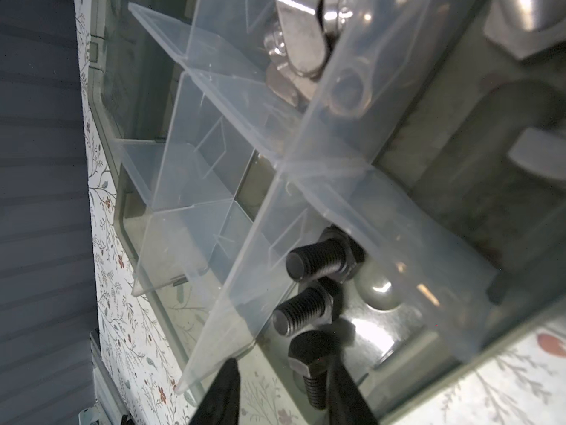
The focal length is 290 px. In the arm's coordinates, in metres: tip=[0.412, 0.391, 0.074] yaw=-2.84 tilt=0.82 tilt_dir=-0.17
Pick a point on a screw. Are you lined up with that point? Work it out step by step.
Screw: pixel (316, 303)
Spot straight below the gripper: (366, 310)
Gap right in the picture ≈ -0.016 m
Gap up in the picture ≈ 0.005 m
Picture right, in the arm's axes = (cos(yaw), sin(yaw)) = (cos(-2.84), sin(-2.84)) = (-0.955, -0.297)
Picture up, in the arm's axes = (-sin(yaw), cos(yaw)) = (0.297, -0.955)
Move = gap right × picture right + gap up × picture up = -0.016 × (-0.955, -0.297) + 0.005 × (0.297, -0.955) = (0.017, 0.000) m
New position = tip + move = (0.412, 0.391) + (0.017, 0.000) = (0.429, 0.391) m
Distance to move = √(0.017² + 0.000²) = 0.017 m
Lined up (within 0.02 m)? 0.017 < 0.02, so yes
